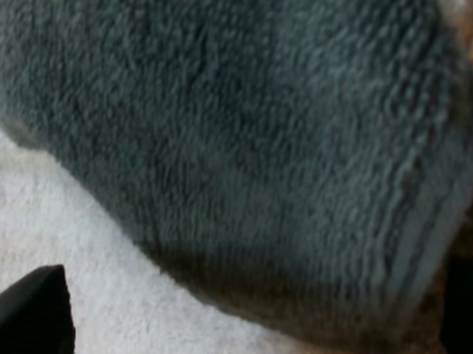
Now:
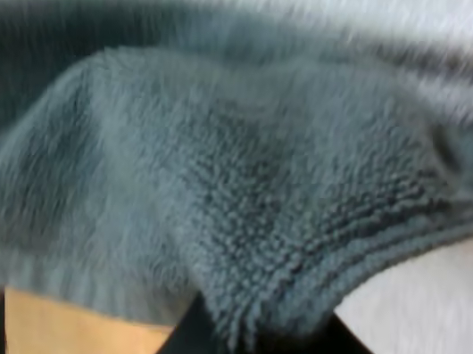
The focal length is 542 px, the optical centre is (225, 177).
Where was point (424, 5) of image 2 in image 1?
out of view
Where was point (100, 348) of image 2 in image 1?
out of view
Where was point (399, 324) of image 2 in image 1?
out of view
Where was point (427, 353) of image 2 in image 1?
out of view
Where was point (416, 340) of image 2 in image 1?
out of view
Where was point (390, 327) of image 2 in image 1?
out of view
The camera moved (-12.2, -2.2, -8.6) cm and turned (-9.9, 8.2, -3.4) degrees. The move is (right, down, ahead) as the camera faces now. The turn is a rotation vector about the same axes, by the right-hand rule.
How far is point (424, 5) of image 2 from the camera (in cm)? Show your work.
In image 1: out of view, so can't triangulate
Estimated depth: about 19.6 cm
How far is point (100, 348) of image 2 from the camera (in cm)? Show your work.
In image 1: out of view, so can't triangulate
Estimated depth: about 37.8 cm
